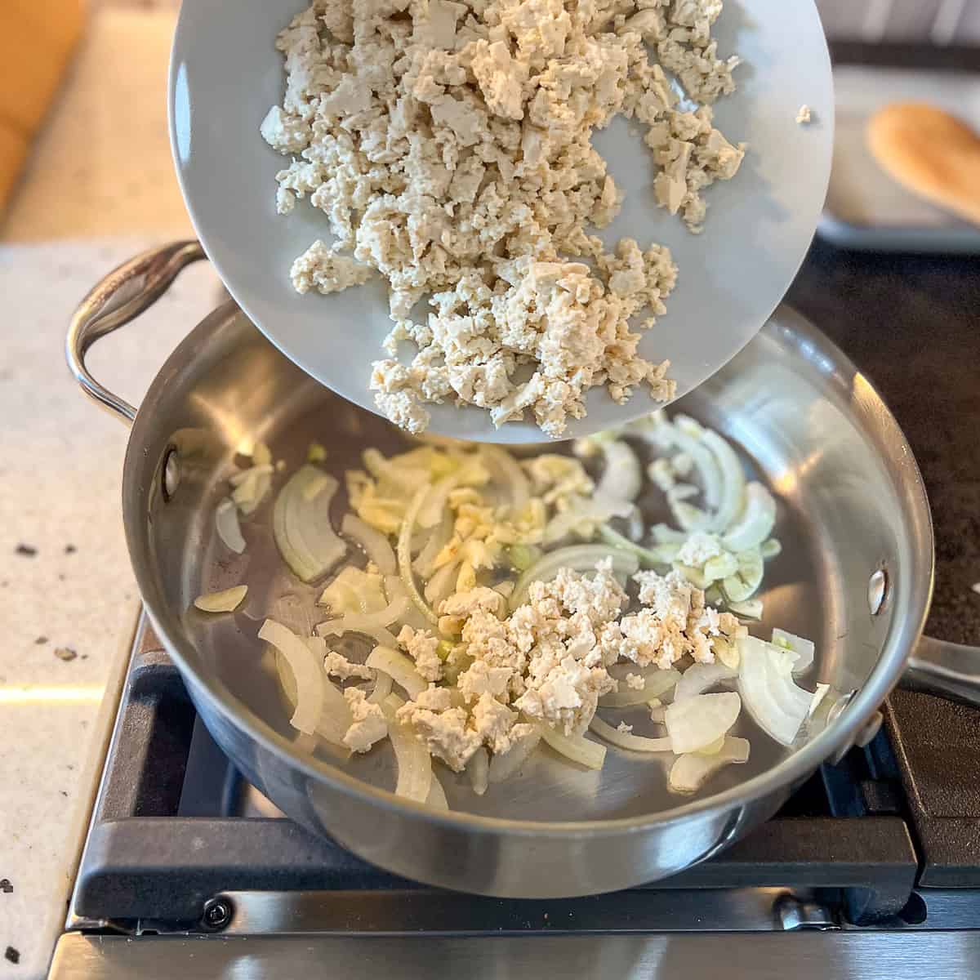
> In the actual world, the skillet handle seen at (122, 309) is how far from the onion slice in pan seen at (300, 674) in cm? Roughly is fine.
It comes to 16 centimetres.
